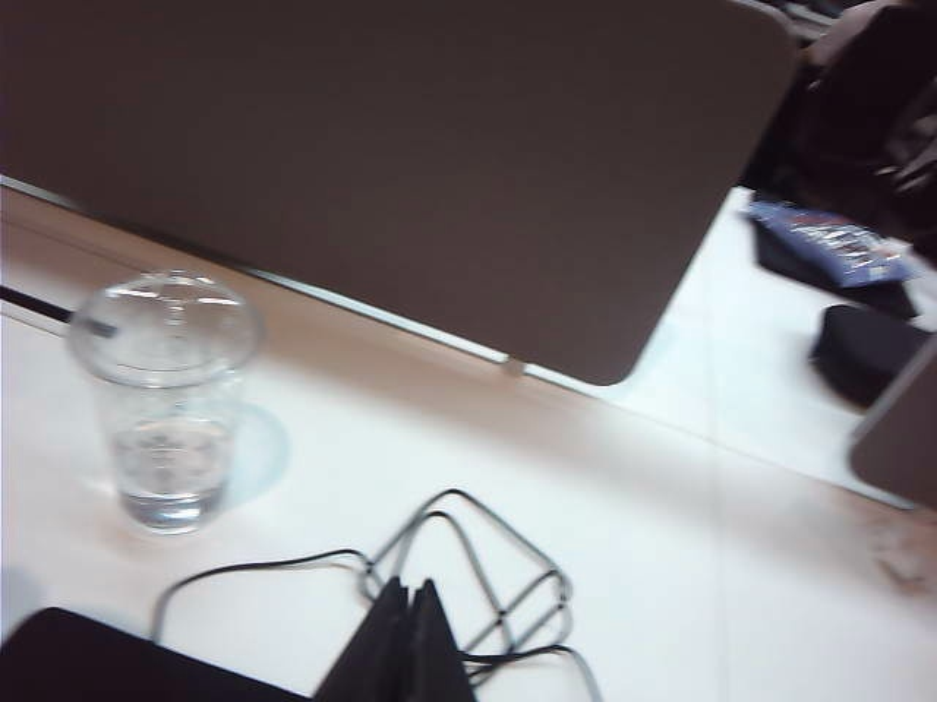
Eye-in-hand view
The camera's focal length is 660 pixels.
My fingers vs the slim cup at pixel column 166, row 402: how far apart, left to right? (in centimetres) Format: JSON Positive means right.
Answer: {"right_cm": -15.4}
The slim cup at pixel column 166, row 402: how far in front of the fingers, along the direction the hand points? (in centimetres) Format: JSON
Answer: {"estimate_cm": 21.1}
